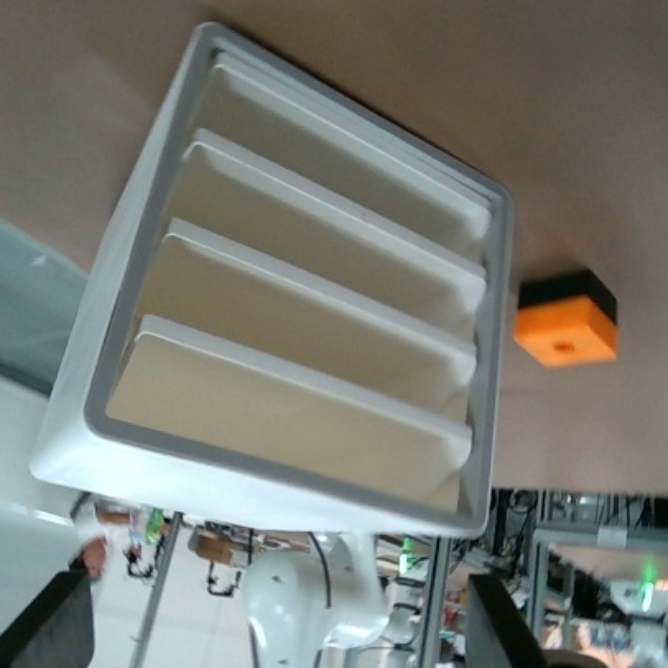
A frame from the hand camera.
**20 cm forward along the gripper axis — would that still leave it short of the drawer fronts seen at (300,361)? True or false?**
True

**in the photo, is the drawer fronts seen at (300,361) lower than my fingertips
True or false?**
False

